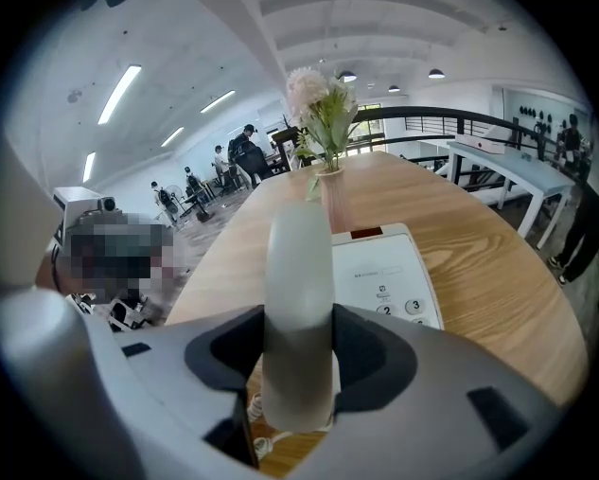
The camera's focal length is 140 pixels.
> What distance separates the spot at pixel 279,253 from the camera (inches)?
It's roughly 3.8 inches from the lens.
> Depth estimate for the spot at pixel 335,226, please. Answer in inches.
About 9.8 inches.
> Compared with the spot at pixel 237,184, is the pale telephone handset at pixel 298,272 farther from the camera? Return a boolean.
False
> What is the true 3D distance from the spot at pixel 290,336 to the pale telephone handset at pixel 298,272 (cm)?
Just about 4.0 centimetres.
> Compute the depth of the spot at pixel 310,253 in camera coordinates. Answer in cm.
The camera is 9.5 centimetres from the spot at pixel 310,253.
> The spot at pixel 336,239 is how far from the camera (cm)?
The camera is 17.5 centimetres from the spot at pixel 336,239.
